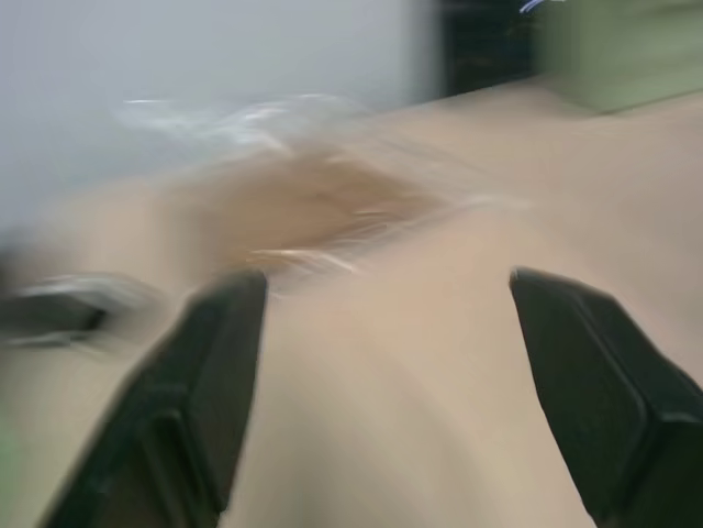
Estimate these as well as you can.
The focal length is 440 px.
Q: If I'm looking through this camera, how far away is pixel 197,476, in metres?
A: 0.064 metres
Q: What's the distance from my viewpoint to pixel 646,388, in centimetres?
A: 5.9 centimetres
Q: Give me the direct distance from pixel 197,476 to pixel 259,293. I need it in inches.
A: 1.6 inches
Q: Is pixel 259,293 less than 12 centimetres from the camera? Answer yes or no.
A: Yes
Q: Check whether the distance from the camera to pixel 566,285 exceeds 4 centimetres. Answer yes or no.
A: Yes
